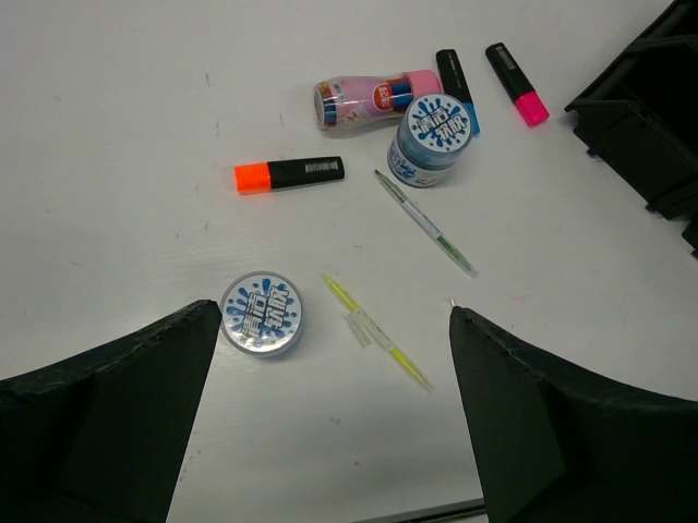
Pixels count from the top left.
**Please tell me the depth of the table located at <110, 163> as seen from the camera.
1: 813 mm
2: 399 mm
3: 196 mm**
2

**Give me the range from the camera to the surface at <374, 28>.
1: 251 mm
2: 478 mm**
2

**depth from camera for the surface at <516, 466>
1: 64 mm
2: 90 mm**
2

**From the camera's point of view, is the surface at <618, 178> or the surface at <152, 217> farther away?
1: the surface at <152, 217>
2: the surface at <618, 178>**
2

**how far away is the surface at <618, 178> from the surface at <374, 28>
1: 180 mm
2: 1022 mm
3: 321 mm
4: 573 mm**
3

**depth from camera for the surface at <385, 425>
1: 225 mm
2: 377 mm
3: 134 mm
4: 80 mm**
2

**what is distance of the surface at <229, 372> to the camera
1: 176 mm
2: 775 mm
3: 370 mm
4: 84 mm**
3

